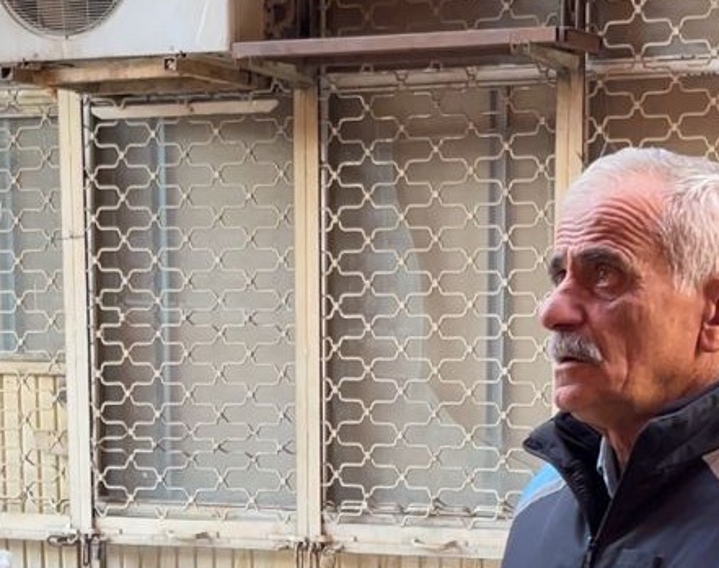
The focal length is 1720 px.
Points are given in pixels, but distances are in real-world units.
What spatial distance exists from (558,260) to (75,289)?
473 centimetres

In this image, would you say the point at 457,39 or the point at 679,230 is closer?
the point at 679,230

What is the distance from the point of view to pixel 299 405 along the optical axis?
6826mm

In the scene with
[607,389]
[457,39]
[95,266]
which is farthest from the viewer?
[95,266]

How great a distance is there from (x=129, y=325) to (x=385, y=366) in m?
1.11

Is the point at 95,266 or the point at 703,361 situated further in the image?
the point at 95,266

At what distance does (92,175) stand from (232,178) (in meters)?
0.60

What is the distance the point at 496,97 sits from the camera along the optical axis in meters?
6.58

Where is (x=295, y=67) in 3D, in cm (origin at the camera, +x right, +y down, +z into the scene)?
(-24, -83, 661)

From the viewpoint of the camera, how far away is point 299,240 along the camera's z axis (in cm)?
678

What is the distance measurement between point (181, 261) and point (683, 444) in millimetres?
4846

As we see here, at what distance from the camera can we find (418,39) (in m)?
5.92

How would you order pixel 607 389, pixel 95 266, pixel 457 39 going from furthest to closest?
pixel 95 266 > pixel 457 39 > pixel 607 389

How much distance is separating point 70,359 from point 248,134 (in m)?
1.20

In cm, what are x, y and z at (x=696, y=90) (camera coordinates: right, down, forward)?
(124, -71, 639)

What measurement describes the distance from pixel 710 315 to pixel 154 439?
4.88 metres

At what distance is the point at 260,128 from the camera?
685 centimetres

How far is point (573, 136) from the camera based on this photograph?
251 inches

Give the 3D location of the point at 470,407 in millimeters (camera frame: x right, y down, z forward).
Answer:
(433, 482, 6724)

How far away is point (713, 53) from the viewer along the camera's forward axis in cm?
632

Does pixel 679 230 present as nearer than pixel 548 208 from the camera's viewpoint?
Yes

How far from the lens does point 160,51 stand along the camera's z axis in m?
6.15

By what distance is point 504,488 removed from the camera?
6662 mm
